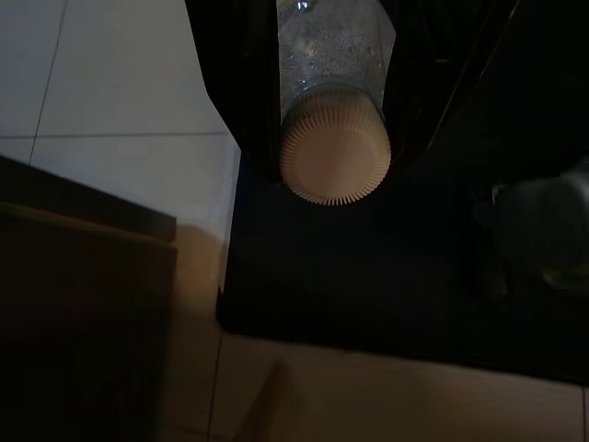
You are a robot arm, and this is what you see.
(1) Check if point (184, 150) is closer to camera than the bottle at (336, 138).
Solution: Nope
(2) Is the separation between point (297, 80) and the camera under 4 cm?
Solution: Nope
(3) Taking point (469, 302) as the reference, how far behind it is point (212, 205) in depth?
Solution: 9.3 cm
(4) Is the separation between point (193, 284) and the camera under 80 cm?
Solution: Yep
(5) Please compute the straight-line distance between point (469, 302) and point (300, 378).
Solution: 28.4 cm
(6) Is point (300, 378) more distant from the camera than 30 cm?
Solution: Yep
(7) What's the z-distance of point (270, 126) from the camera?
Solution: 7.8 cm
